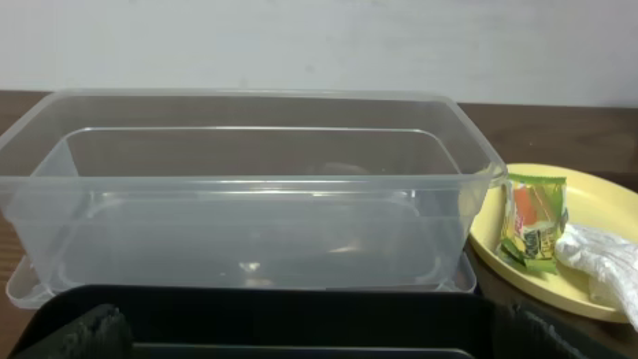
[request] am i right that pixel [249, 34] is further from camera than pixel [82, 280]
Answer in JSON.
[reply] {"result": true}
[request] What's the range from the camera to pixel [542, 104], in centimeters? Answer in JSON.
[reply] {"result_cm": 64.3}
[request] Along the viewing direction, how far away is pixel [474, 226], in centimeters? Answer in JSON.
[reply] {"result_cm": 37.3}
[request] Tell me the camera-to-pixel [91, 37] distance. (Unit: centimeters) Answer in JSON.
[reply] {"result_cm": 56.0}
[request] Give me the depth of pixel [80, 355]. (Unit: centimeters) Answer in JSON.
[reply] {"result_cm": 7.6}
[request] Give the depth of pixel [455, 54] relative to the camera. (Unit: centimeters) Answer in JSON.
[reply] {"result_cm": 60.0}
